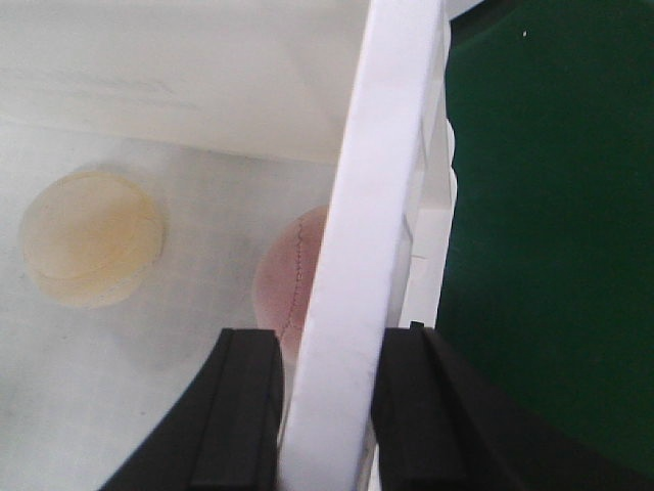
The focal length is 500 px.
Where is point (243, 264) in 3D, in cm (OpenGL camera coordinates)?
(-5.7, -2.4, -35.0)

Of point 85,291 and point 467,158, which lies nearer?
point 85,291

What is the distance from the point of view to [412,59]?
4.23 inches

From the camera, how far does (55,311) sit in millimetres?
361

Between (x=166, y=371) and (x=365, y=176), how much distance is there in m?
0.282

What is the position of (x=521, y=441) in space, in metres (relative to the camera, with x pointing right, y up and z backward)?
(0.026, -0.029, -0.069)

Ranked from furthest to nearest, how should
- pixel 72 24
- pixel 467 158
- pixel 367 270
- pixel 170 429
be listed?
pixel 467 158
pixel 72 24
pixel 367 270
pixel 170 429

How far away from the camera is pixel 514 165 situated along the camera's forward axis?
384mm

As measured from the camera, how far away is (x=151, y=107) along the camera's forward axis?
307mm

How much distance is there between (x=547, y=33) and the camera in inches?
16.56

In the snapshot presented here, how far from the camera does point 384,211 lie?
0.334 ft

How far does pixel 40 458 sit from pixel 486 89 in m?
0.423

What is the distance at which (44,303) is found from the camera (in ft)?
1.192

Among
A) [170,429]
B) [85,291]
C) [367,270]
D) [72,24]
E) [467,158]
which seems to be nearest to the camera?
[170,429]

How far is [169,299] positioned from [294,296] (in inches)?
4.21

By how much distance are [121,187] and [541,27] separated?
13.99 inches

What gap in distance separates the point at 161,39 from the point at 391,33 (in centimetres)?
12.4

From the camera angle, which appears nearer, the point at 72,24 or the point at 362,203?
the point at 362,203

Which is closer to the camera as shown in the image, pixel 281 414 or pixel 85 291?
pixel 281 414

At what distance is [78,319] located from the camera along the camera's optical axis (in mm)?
357

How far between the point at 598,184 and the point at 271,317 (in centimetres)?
25.4

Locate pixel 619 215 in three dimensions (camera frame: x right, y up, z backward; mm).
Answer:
(205, 10, -357)

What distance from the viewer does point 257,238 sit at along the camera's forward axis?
1.157 feet
